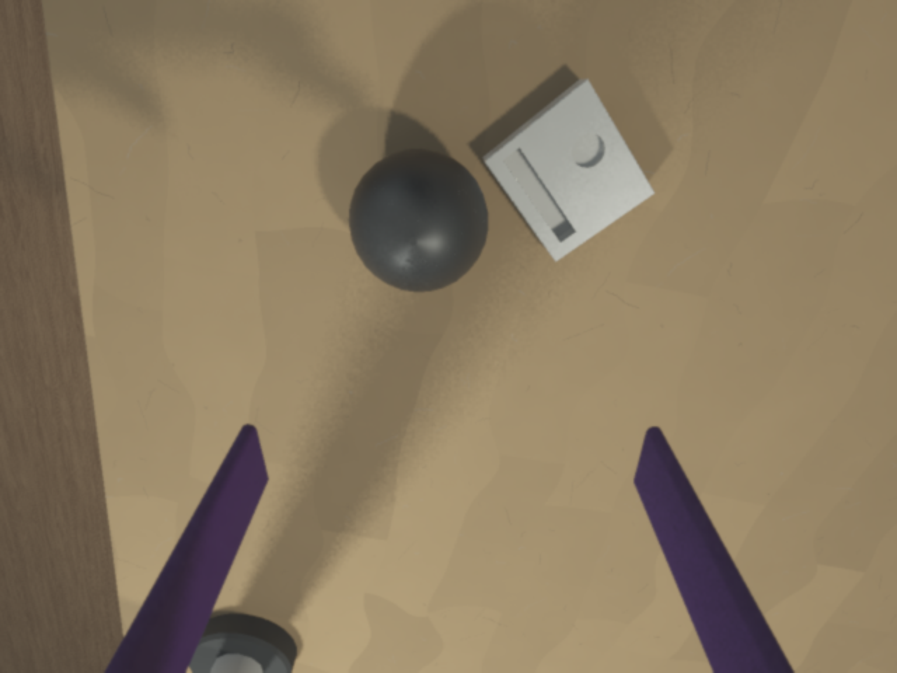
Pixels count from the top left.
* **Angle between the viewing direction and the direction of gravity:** 26 degrees
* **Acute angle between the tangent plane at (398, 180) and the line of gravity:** 42 degrees
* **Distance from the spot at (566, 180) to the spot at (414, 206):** 86 mm
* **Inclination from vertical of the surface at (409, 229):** 81 degrees
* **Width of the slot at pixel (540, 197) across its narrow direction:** 10 mm
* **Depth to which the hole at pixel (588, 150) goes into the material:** 5 mm
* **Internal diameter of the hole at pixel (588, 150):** 16 mm
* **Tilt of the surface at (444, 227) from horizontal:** 25 degrees
